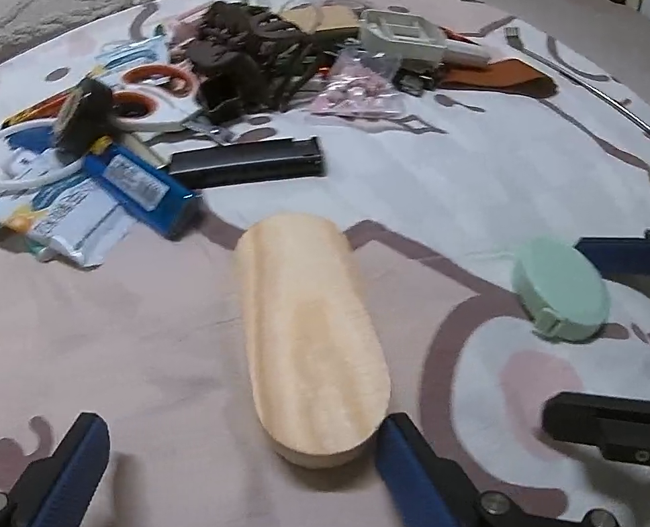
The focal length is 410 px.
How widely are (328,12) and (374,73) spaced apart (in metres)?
0.077

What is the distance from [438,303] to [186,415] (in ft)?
0.325

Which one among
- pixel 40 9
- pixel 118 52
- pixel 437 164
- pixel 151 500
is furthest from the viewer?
pixel 40 9

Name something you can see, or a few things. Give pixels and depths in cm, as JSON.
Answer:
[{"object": "wooden oval block", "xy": [309, 340], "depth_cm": 11.6}, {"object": "blue tube", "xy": [142, 190], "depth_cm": 17.4}, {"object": "black case", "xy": [246, 163], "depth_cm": 19.3}, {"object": "bedspread", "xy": [121, 361], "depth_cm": 13.2}]

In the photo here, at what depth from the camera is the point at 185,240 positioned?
17.0cm

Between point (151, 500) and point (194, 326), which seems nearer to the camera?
point (151, 500)

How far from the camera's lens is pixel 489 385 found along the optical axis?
132 mm

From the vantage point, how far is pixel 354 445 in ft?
0.324

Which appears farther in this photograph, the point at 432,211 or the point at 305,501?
the point at 432,211

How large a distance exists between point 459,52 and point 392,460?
294 mm

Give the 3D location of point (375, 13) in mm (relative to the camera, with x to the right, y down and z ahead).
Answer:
(47, -190, 272)

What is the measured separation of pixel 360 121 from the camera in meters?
0.233

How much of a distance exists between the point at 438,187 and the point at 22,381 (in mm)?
205

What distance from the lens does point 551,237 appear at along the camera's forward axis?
0.182 meters

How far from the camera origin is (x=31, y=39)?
405 mm

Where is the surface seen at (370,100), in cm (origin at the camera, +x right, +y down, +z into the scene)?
(3.0, -9.7, 23.3)

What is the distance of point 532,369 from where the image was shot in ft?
0.446

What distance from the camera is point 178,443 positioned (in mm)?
114
